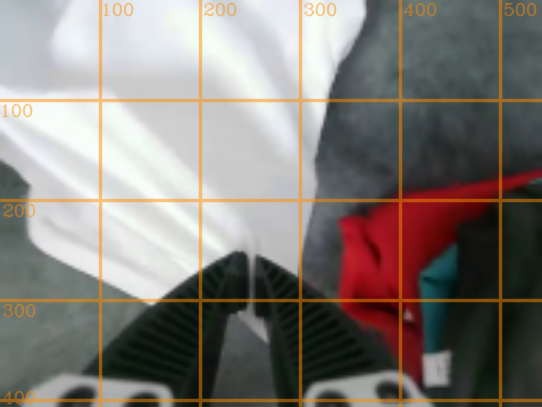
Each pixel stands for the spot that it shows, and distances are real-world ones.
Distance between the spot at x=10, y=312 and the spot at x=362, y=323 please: 0.213 metres.
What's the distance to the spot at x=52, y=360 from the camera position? 0.242 metres.
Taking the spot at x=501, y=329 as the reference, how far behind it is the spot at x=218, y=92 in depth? 0.035 metres.
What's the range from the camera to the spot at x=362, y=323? 0.222 metres.
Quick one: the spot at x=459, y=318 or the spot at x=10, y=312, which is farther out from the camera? The spot at x=10, y=312.
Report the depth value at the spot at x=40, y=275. 0.230 metres.
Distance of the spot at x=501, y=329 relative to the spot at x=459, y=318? 0.017 metres.
